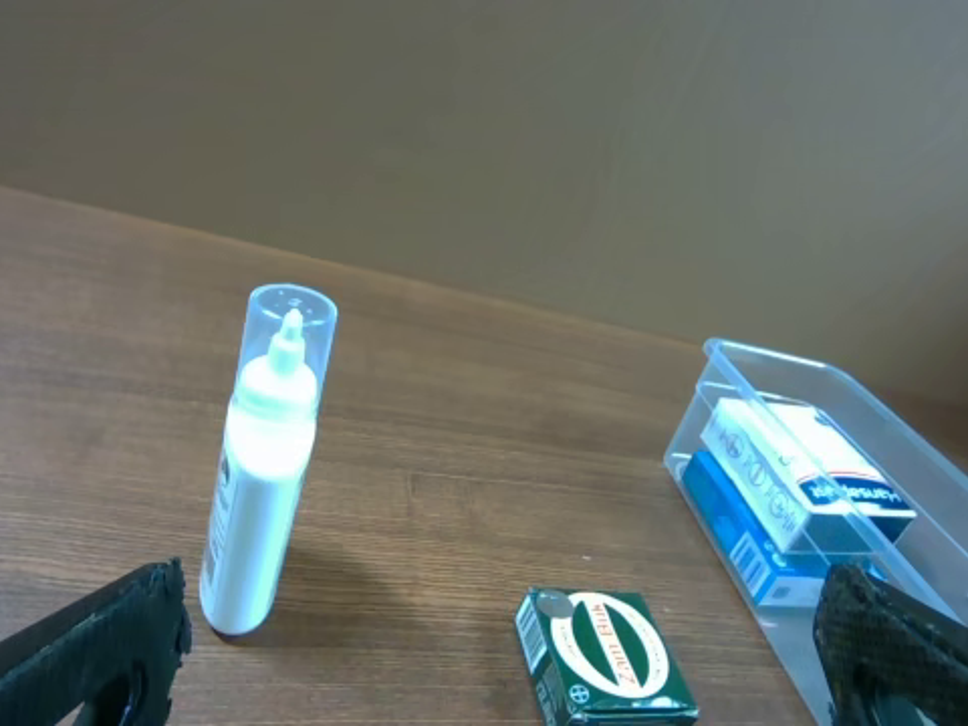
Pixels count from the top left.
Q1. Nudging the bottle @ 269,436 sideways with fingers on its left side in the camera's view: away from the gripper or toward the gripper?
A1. toward the gripper

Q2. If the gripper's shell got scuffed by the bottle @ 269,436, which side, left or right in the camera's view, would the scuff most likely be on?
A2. left

